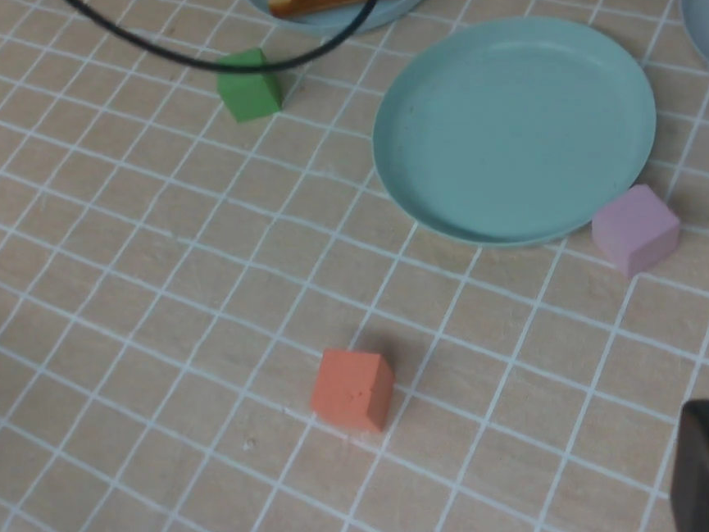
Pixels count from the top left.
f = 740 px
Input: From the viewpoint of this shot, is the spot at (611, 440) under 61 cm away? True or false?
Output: True
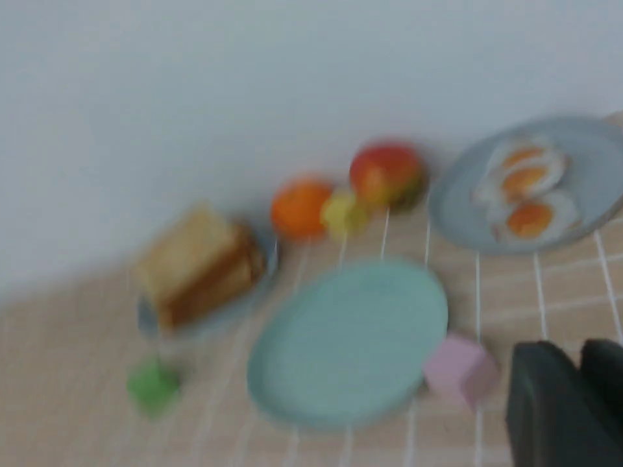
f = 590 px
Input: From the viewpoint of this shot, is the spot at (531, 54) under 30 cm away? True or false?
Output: False
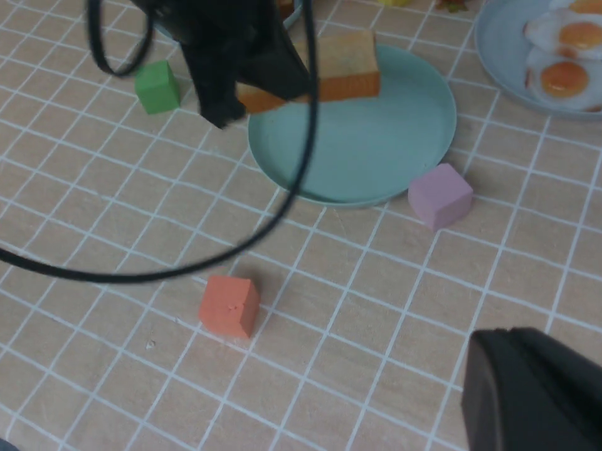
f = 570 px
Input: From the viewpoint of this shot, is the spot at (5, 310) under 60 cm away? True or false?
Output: True
